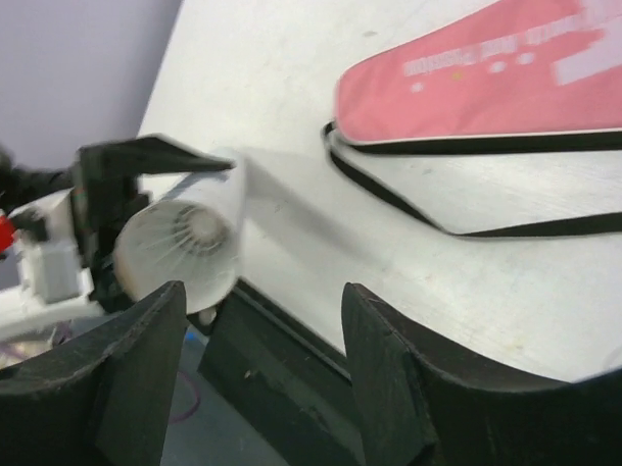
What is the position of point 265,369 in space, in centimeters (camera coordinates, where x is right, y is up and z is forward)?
(-6.0, -17.7, 57.0)

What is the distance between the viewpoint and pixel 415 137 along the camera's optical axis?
466 mm

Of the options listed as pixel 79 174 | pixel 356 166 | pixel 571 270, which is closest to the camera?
pixel 79 174

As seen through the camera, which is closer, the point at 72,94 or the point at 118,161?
the point at 118,161

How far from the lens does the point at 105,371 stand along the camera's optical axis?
7.3 centimetres

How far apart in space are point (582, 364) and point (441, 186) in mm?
197

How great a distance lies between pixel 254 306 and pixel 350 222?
0.585 feet

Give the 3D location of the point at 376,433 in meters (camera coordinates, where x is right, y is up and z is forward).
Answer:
(0.015, -0.047, 0.104)

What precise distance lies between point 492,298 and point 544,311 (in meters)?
0.043

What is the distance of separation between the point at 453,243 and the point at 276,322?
0.242 m

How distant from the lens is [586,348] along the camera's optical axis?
1.253 feet

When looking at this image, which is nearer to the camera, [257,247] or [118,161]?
[118,161]

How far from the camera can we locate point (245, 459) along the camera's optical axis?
0.577 metres

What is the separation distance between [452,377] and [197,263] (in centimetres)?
19.7

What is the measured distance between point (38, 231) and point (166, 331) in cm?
19.0

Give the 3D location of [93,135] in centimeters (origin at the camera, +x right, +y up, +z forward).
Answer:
(-39.0, 17.6, 76.0)

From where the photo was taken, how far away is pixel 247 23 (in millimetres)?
637

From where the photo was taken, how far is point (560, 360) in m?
0.391

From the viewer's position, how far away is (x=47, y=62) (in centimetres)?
65.6

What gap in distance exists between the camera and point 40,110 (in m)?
0.683

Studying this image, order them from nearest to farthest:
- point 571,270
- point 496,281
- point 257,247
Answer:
point 571,270, point 496,281, point 257,247

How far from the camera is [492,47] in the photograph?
43.4 centimetres

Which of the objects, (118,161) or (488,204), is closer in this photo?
(118,161)
